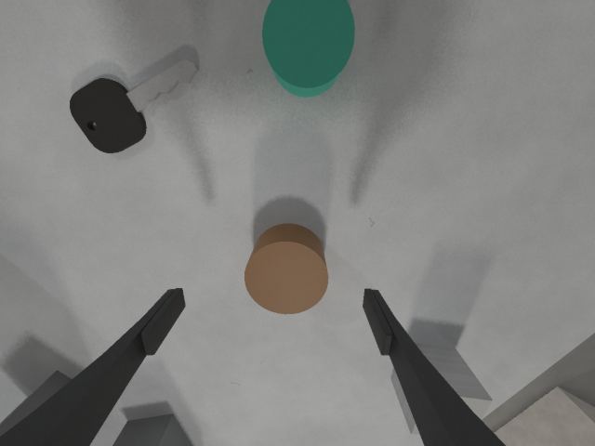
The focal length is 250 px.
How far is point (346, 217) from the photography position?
0.122 metres

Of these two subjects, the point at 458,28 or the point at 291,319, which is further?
the point at 291,319

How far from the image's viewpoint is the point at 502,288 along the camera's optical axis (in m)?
0.134

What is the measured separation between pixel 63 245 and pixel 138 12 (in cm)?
11.7

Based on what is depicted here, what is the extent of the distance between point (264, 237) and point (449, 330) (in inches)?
4.81

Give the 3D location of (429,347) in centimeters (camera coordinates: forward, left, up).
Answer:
(14.6, -7.8, -7.4)

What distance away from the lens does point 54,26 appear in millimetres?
97

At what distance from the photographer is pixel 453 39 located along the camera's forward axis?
0.318 ft

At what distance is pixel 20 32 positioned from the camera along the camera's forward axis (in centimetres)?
9.8

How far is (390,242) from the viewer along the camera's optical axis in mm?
126

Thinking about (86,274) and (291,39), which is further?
(86,274)

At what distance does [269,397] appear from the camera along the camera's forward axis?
0.166 m

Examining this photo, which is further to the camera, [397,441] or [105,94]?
[397,441]

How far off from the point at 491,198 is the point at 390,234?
0.049m

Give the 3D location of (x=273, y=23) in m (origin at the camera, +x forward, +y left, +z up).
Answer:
(0.078, 0.007, 0.063)

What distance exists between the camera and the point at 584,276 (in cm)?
13.1

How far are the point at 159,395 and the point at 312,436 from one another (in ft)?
0.367

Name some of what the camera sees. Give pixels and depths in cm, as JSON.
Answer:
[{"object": "cylinder", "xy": [286, 269], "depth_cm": 10.7}, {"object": "cap", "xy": [308, 43], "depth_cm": 7.9}, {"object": "key", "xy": [122, 107], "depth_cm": 10.4}]
